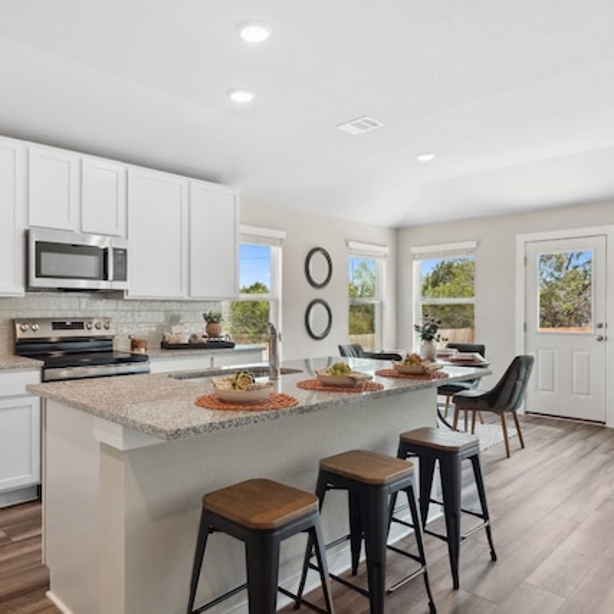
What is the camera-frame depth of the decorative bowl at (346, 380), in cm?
217.2
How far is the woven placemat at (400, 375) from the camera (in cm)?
258.8
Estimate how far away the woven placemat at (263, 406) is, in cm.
182.5
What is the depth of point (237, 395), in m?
1.811
